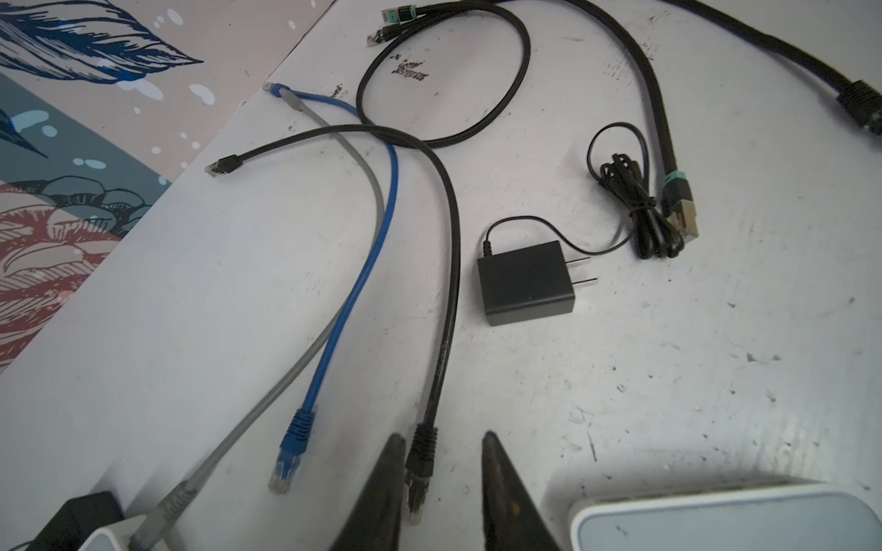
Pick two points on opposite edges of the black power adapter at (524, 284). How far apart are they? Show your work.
Real size ≈ 4.8 cm
Edges: (481, 294), (569, 275)
Size in the image = √((569 - 481)² + (294 - 275)²) = 90 px
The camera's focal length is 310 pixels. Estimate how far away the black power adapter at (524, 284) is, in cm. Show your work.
Distance = focal length · real size / size in the image = 310 · 4.8 / 90 = 16.5 cm
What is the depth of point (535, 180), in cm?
22.8
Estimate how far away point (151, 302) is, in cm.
29.9
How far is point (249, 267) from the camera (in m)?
0.279
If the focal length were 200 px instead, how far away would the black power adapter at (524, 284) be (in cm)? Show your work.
Distance = focal length · real size / size in the image = 200 · 4.8 / 90 = 10.7 cm
